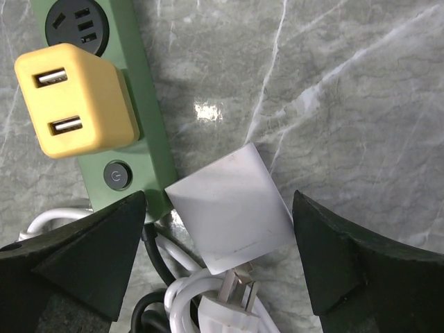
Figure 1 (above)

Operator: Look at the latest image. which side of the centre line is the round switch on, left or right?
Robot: left
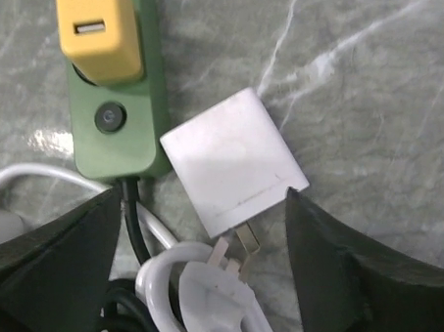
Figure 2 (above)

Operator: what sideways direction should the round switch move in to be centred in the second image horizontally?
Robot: right
